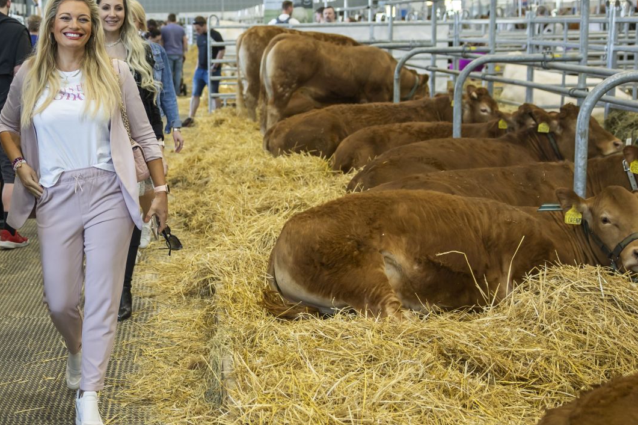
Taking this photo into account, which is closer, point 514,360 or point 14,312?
point 514,360

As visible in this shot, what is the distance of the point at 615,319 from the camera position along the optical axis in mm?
3872

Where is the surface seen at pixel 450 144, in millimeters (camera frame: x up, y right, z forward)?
(580, 1125, 6843)

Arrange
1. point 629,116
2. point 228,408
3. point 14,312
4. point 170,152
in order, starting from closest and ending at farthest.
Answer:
point 228,408 → point 14,312 → point 629,116 → point 170,152

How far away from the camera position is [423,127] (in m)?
8.17

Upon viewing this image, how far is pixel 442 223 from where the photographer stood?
14.6 feet

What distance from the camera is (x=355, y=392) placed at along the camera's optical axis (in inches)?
125

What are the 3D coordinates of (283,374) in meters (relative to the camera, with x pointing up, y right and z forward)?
(-0.69, -0.15, 3.42)

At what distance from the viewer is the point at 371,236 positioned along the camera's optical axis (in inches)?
168

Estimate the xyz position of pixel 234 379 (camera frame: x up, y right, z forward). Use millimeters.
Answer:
(-743, -376, 3594)

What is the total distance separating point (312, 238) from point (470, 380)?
48.7 inches

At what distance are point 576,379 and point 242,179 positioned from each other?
5162 mm

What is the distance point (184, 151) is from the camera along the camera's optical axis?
1129cm

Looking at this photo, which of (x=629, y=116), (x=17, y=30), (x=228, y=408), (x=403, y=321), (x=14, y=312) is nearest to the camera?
(x=228, y=408)

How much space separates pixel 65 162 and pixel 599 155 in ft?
16.3

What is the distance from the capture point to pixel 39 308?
5369mm

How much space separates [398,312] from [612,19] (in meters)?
5.56

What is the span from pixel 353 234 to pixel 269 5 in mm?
18048

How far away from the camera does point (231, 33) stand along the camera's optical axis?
2431 centimetres

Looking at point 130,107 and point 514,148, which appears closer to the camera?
point 130,107

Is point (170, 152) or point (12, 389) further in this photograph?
point (170, 152)

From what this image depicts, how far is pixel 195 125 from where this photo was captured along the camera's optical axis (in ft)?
47.8

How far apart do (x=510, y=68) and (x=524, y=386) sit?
14.2 metres
